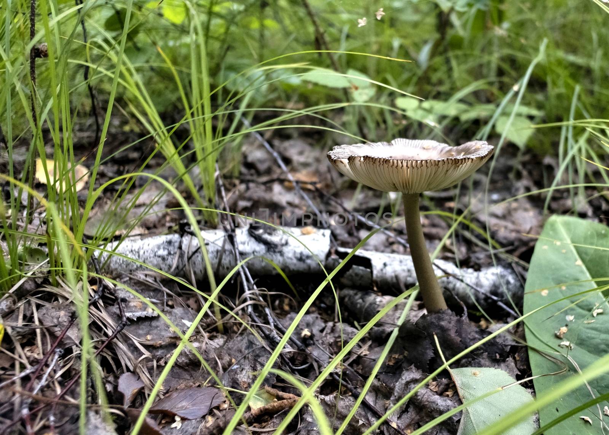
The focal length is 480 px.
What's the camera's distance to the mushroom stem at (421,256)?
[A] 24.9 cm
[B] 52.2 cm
[A]

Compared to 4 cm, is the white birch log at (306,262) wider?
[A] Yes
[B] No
[B]

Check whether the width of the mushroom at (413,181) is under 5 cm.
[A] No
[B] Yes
[A]

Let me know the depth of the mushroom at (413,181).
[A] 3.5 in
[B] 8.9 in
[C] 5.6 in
[B]

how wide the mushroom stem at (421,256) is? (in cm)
0.9 cm

